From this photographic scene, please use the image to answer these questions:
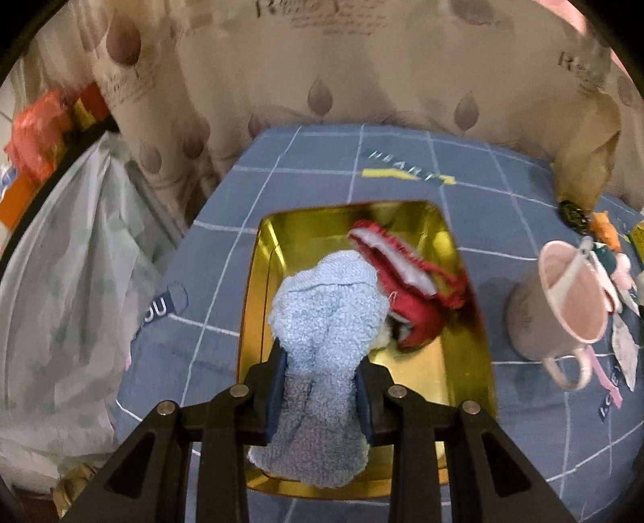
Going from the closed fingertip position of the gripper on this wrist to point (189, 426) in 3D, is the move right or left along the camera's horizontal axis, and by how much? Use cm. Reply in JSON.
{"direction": "left", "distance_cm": 4.2}

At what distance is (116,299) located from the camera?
48.6cm

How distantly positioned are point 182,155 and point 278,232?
464 millimetres

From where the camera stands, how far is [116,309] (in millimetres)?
489

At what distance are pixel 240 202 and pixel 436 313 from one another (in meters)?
0.28

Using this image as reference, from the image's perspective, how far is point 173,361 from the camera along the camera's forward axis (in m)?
0.21

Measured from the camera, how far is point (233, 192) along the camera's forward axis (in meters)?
0.33

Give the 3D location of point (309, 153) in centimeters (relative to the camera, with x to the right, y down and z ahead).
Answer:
(-1.3, -20.3, 37.0)

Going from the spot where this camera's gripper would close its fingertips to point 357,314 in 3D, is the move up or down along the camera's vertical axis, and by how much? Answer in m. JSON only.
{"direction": "up", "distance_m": 0.018}

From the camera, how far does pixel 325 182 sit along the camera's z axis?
0.33 m

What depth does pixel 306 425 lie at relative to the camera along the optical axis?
0.09m

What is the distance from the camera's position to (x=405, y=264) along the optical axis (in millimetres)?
170

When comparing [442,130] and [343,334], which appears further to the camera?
[442,130]

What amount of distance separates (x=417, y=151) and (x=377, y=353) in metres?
0.33

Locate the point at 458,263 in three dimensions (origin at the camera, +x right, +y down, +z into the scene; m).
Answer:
(0.115, -0.011, 0.178)

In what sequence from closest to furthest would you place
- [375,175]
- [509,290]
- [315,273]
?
[315,273] < [509,290] < [375,175]

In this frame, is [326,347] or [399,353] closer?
[326,347]

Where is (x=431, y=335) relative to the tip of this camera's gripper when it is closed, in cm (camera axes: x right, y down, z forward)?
(9.1, 1.2, 4.9)

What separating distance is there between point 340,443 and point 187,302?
8.88 inches

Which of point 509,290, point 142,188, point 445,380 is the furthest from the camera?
point 142,188

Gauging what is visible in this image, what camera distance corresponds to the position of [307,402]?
9.4 centimetres

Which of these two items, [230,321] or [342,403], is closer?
[342,403]

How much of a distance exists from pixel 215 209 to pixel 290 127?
25.8cm

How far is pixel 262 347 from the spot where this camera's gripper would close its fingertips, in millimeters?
84

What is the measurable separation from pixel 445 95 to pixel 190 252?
49.1 cm

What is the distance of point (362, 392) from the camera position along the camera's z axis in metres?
0.08

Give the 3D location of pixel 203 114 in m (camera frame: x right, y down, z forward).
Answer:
(-0.224, -0.321, 0.369)
